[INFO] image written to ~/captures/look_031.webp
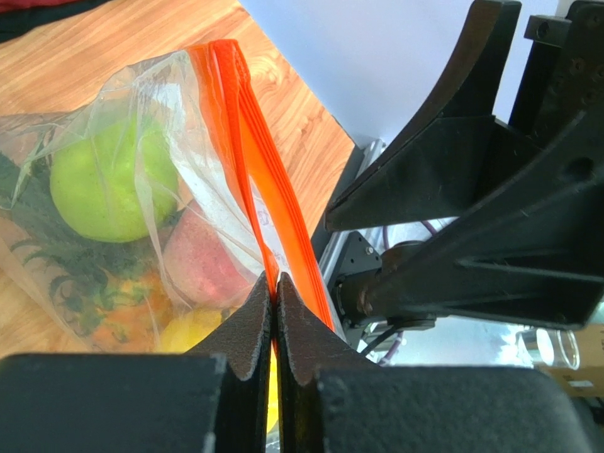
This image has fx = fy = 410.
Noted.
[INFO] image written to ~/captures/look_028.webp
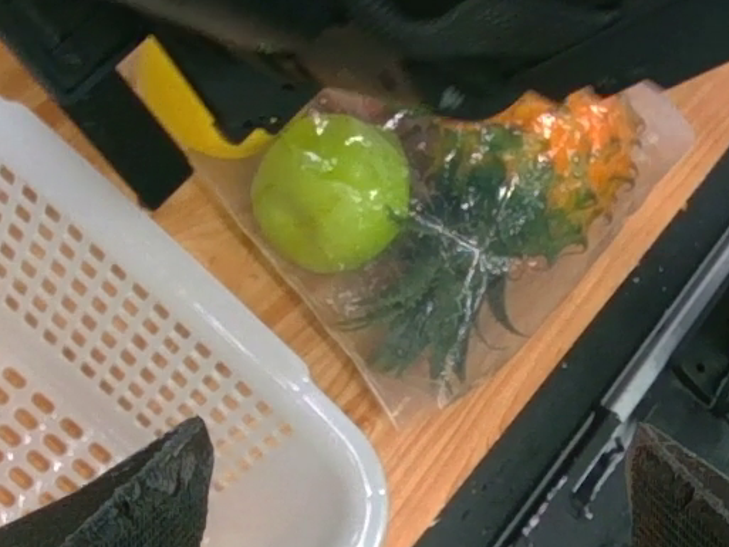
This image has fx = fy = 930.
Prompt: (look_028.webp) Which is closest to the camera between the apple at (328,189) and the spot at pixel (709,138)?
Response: apple at (328,189)

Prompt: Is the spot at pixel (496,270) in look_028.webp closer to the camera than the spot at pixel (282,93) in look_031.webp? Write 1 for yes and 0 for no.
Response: 1

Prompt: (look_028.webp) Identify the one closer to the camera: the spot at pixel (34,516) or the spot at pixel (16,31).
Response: spot at pixel (34,516)

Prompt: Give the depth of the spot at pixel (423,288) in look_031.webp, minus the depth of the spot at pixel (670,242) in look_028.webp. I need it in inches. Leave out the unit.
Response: -16.2

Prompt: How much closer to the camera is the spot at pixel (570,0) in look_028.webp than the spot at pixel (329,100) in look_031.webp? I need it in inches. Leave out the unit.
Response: 19.3

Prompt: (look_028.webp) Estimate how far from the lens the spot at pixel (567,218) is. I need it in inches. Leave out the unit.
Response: 18.2

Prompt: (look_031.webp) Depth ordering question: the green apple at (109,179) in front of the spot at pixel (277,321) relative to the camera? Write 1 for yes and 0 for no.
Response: 0

